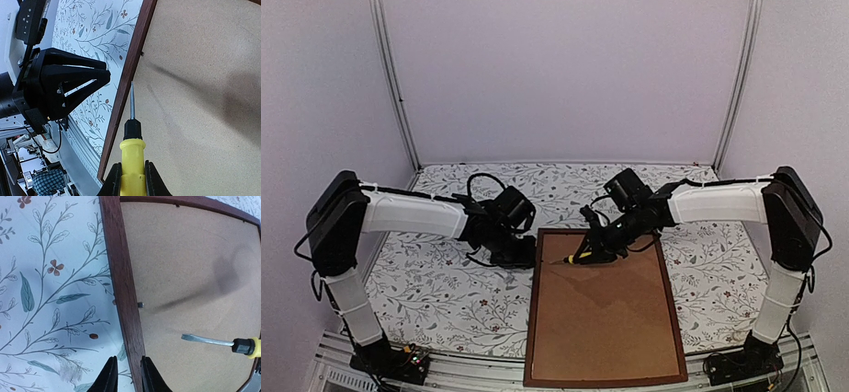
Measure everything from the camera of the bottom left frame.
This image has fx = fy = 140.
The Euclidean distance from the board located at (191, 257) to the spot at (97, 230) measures 10 centimetres.
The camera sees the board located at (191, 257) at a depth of 13 centimetres.
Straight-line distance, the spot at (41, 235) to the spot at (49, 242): 1 centimetre.
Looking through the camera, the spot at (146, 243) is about 12 centimetres away.
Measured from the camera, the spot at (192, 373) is 15 centimetres away.
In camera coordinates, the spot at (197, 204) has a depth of 13 centimetres.
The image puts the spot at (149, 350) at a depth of 13 centimetres.
